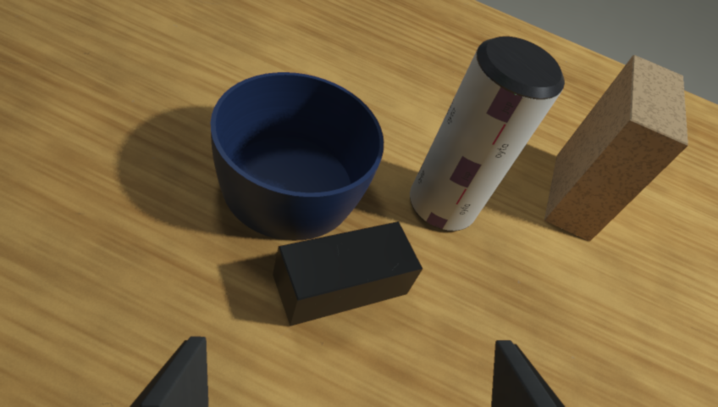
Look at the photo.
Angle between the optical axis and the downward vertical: 40 degrees
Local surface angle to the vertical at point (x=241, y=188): 4 degrees
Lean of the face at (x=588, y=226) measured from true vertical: 0 degrees
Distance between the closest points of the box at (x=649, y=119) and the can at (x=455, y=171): 5.8 cm
